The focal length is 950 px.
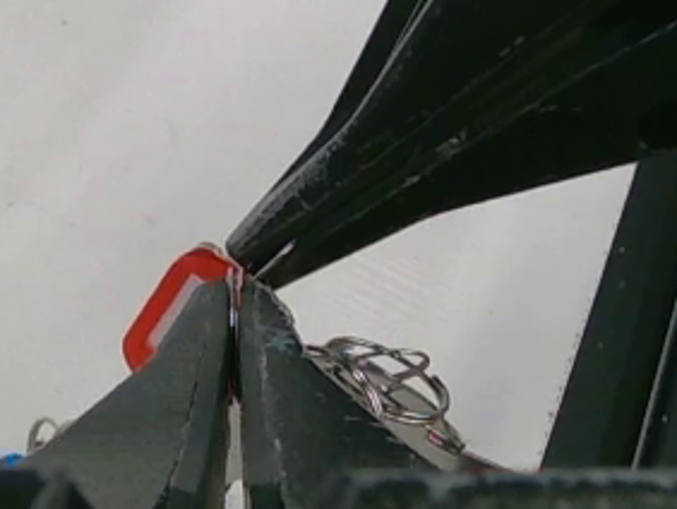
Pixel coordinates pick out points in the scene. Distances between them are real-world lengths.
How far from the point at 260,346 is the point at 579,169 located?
0.053m

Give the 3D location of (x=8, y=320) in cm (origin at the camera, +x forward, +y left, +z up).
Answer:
(34.1, 12.2, -2.4)

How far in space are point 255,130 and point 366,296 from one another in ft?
0.289

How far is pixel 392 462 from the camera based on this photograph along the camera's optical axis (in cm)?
8.1

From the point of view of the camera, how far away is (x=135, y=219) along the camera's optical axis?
37.2cm

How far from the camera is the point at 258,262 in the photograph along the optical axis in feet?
0.543

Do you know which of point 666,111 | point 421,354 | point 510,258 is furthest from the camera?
point 510,258

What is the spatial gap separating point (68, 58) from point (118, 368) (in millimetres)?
148

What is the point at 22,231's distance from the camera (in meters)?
0.359

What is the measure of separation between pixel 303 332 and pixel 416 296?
4.9 centimetres

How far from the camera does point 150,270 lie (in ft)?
1.189

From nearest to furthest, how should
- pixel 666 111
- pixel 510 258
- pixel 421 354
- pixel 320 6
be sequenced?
pixel 666 111 → pixel 421 354 → pixel 510 258 → pixel 320 6

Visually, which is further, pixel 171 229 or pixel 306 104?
pixel 306 104

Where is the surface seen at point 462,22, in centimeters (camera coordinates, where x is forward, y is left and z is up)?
(13.0, -1.7, 3.2)

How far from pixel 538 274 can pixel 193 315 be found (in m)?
0.289

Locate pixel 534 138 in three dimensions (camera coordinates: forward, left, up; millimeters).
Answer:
(134, -27, 16)

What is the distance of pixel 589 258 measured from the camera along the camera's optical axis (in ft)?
1.338

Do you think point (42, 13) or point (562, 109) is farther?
point (42, 13)

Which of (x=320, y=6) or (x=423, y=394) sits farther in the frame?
(x=320, y=6)

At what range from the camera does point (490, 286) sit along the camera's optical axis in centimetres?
38.9

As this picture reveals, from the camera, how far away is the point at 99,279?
35.6cm

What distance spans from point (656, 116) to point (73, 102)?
1.030 feet

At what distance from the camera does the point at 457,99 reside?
13.6 cm
